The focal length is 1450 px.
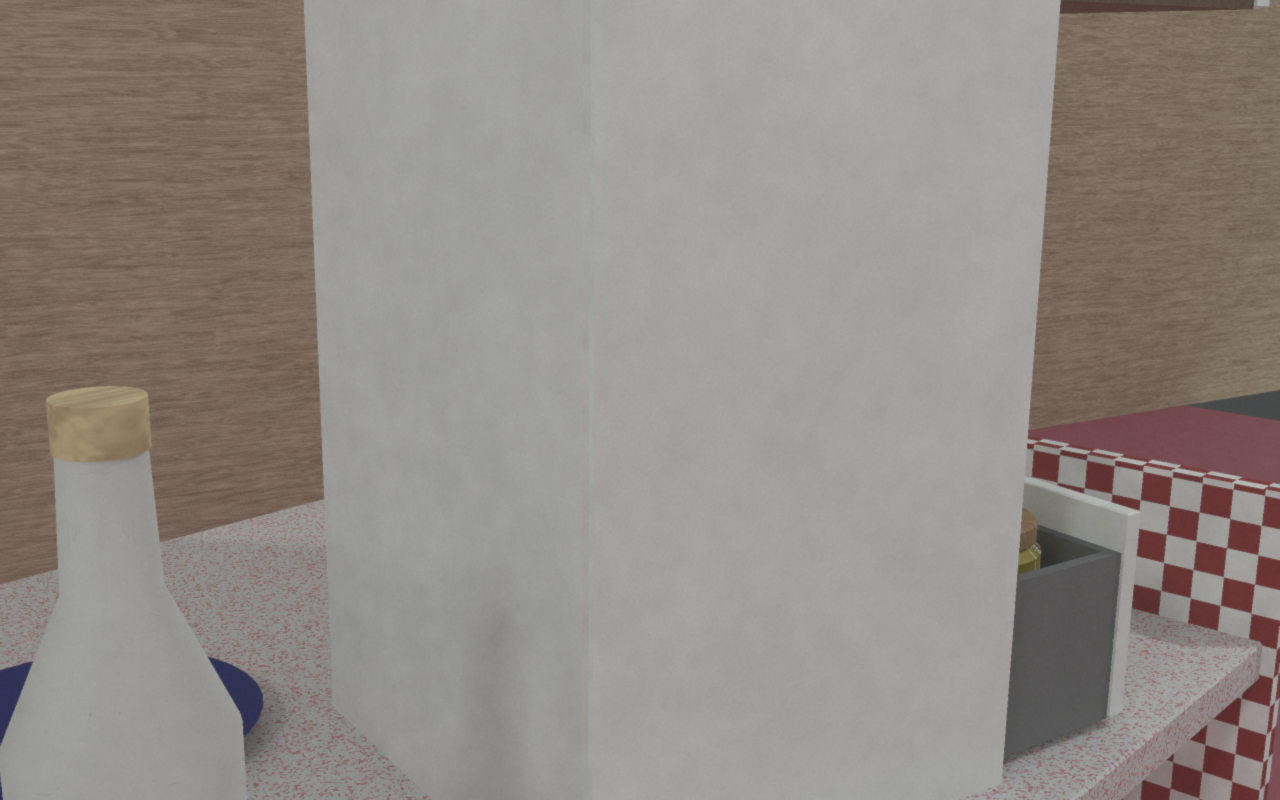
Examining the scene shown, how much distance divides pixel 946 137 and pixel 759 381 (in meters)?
0.157

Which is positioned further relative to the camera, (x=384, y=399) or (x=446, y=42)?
(x=384, y=399)

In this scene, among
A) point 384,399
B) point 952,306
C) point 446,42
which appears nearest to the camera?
point 446,42

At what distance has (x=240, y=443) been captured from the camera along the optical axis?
11.050 ft

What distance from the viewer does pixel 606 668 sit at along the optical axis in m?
0.655

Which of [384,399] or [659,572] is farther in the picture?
[384,399]

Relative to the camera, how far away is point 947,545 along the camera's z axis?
769mm

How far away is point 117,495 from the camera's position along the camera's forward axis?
1.467 ft

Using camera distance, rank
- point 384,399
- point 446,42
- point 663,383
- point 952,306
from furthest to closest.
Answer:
point 384,399 → point 952,306 → point 446,42 → point 663,383

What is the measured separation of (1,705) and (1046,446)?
768 millimetres

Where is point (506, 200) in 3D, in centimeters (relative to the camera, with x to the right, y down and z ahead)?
(-6.1, -9.1, 65.7)

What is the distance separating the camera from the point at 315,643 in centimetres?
102.3

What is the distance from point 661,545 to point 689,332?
0.098 m

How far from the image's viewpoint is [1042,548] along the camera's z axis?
3.017ft

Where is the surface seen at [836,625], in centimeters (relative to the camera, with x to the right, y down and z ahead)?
(10.0, 11.4, 73.3)

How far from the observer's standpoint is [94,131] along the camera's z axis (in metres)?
3.068

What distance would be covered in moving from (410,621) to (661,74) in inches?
13.94

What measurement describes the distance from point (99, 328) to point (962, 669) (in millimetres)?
2740

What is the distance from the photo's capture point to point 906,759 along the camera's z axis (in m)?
0.785

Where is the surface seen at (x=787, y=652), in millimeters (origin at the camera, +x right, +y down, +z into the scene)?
(73, 125, 717)

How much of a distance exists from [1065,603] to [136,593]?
0.578 metres

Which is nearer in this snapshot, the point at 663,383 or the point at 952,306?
the point at 663,383

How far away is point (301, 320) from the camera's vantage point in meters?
3.381
